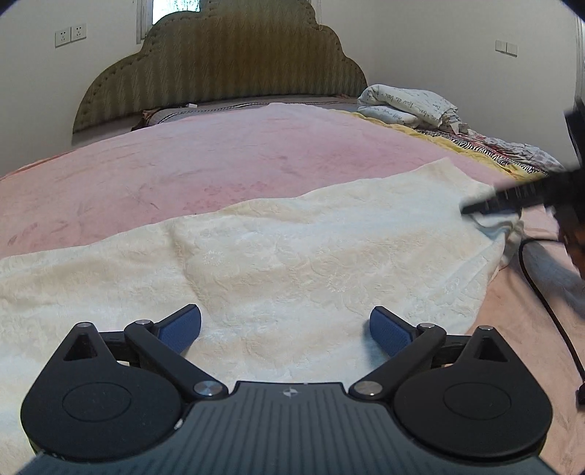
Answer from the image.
Prompt: Guess how far point (305, 212) is from the lens. (Unit: centimeters) No need to be exact.
Response: Approximately 23 centimeters

Prompt: Which is closer to where the photo was taken from, point (156, 230) or point (295, 301)?
Response: Point (295, 301)

Prompt: Can you tell me which is farther away, point (213, 85) or point (217, 294)?
Response: Point (213, 85)

Prompt: Need depth of point (100, 268) from the camera. (Unit: centimeters) No need to be exact.
Response: Approximately 15 centimeters

Prompt: How far is point (445, 368) from where the picture was taken, in centimeters? No need to be exact.
Response: Approximately 6 centimeters

